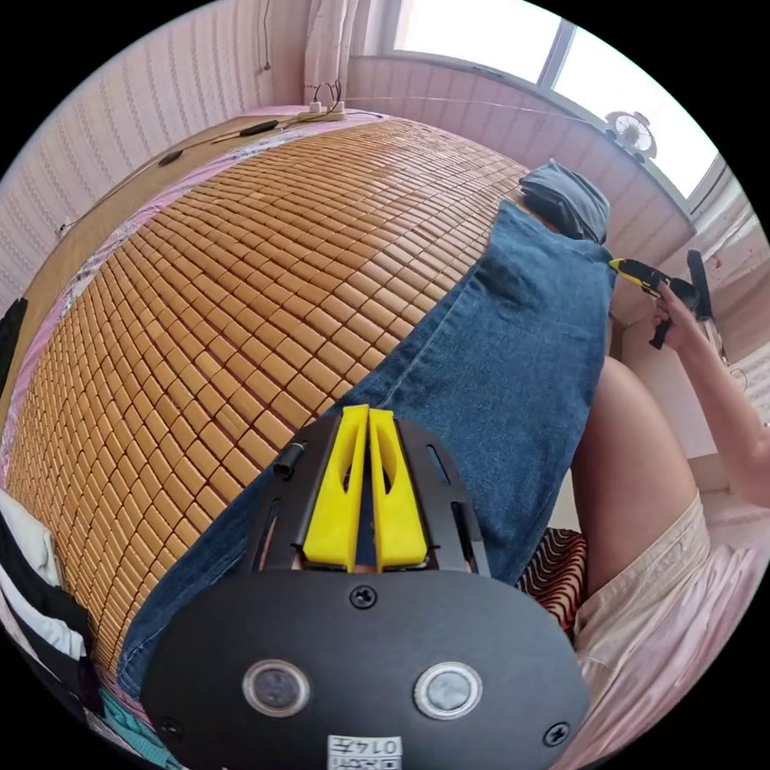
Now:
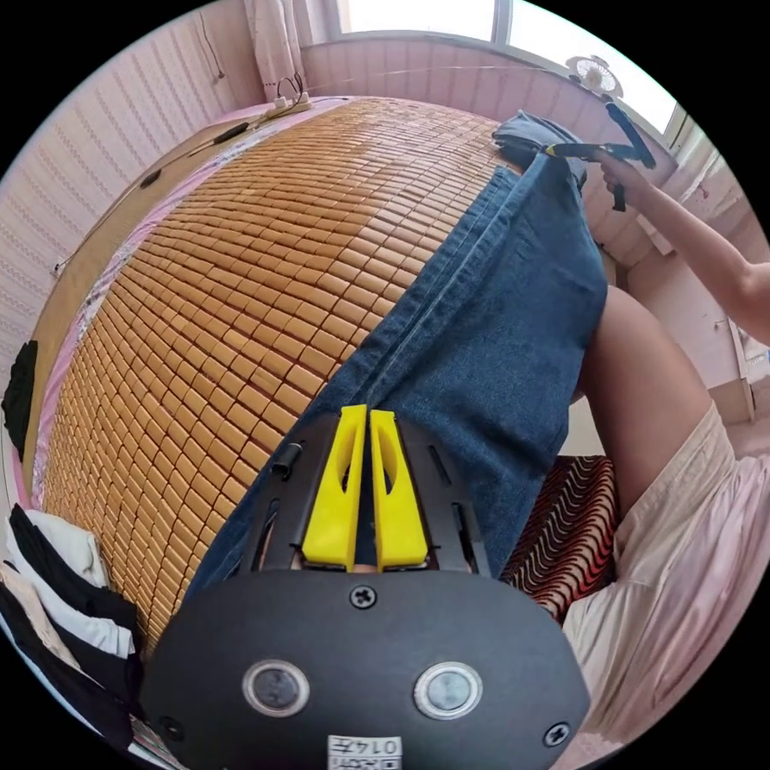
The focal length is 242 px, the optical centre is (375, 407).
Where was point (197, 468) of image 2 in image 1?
[151, 498]
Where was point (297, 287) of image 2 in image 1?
[282, 318]
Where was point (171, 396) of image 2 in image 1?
[133, 410]
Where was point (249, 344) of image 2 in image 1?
[220, 374]
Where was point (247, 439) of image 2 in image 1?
[205, 482]
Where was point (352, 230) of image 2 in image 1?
[355, 262]
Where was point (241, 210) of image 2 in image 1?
[243, 215]
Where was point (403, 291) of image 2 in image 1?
[398, 341]
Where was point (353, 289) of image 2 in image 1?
[344, 332]
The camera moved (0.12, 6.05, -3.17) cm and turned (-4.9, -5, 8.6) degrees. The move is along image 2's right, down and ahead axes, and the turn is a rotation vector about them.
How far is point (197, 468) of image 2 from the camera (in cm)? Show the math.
Match in image 1: (151, 498)
Lens distortion: too large to triangulate
Depth ≈ 32.0 cm
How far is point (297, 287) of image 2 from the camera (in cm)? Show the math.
Match in image 1: (282, 318)
Lens distortion: too large to triangulate
Depth ≈ 37.7 cm
